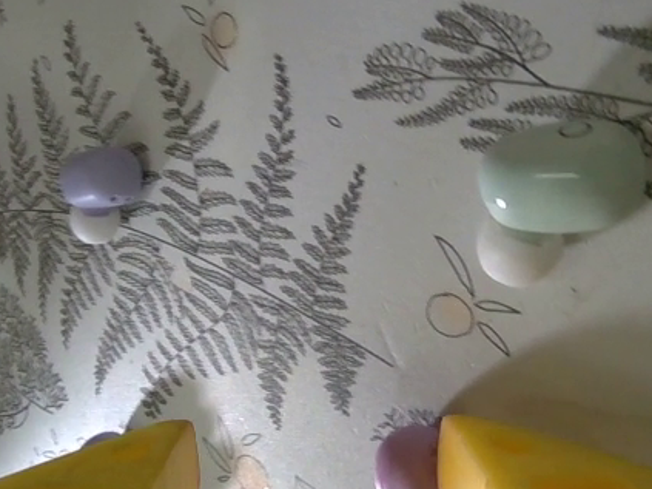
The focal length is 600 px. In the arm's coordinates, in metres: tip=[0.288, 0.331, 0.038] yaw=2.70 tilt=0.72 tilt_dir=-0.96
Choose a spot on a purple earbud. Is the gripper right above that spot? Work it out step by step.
Purple earbud: at (407, 488)
Spot straight below the gripper: (397, 396)
Gap right in the picture ≈ 0.006 m
Gap up in the picture ≈ -0.014 m
Picture right, in the arm's axes = (cos(yaw), sin(yaw)) = (cos(2.70), sin(2.70)) = (-0.904, 0.427)
Picture up, in the arm's axes = (-sin(yaw), cos(yaw)) = (-0.427, -0.904)
Move = gap right × picture right + gap up × picture up = 0.006 × (-0.904, 0.427) + (-0.014) × (-0.427, -0.904) = (0.001, 0.015) m
New position = tip + move = (0.288, 0.331) + (0.001, 0.015) = (0.289, 0.346) m
Distance to move = √(0.001² + 0.015²) = 0.015 m
Lined up (within 0.02 m)? 0.015 < 0.02, so yes
